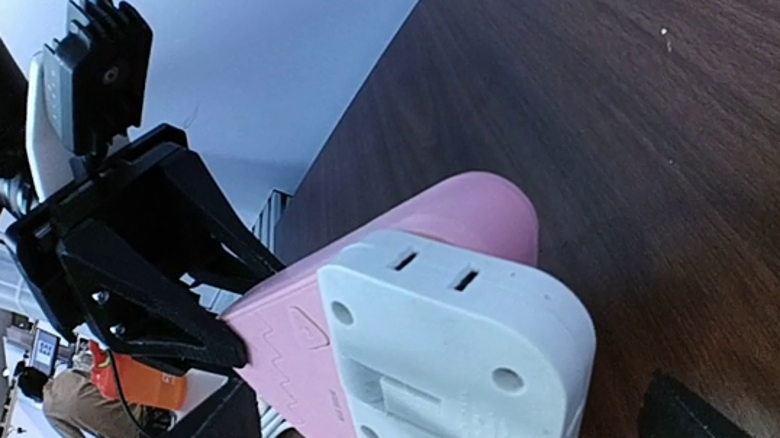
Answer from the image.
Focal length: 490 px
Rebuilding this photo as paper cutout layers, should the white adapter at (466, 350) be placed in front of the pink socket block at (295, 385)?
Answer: Yes.
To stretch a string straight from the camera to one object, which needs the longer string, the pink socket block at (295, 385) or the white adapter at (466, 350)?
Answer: The pink socket block.
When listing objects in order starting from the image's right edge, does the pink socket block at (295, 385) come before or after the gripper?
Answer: After.
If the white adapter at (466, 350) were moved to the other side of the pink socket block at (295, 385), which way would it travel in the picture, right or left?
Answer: Left.
